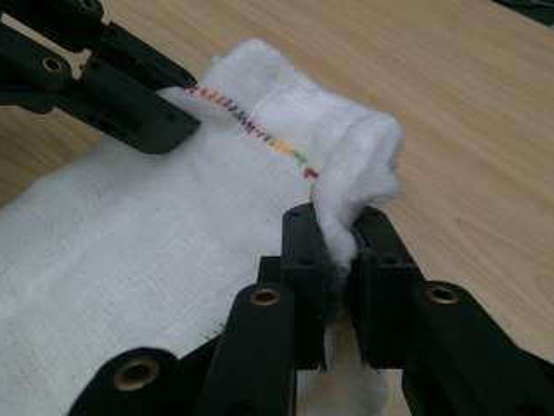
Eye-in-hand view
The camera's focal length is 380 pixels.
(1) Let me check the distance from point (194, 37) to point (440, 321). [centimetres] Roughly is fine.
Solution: 22
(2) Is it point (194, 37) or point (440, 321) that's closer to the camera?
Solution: point (440, 321)
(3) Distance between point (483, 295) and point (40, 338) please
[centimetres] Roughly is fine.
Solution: 15
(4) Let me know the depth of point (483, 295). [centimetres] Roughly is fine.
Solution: 15
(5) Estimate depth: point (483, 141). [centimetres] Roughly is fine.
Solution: 19
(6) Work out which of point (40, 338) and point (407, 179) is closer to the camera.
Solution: point (40, 338)
